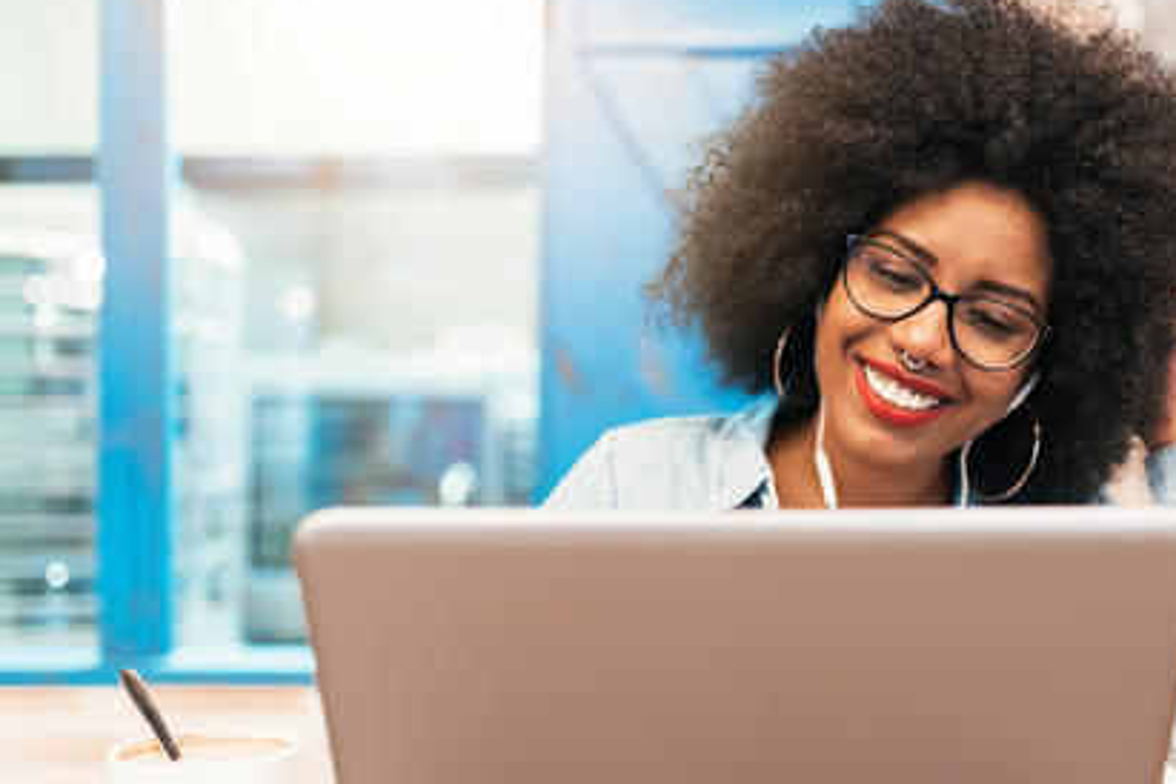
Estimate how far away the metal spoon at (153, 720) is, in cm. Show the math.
Opposite edges: (124, 668), (176, 762)
Real size parallel to the image plane ≈ 6.4 cm
Size in the image = √((176 - 124)² + (762 - 668)²) = 107 px
Focal length ≈ 1370 px
Distance from the camera = focal length × real size / size in the image = 1370 × 6.4 / 107 = 81.9 cm
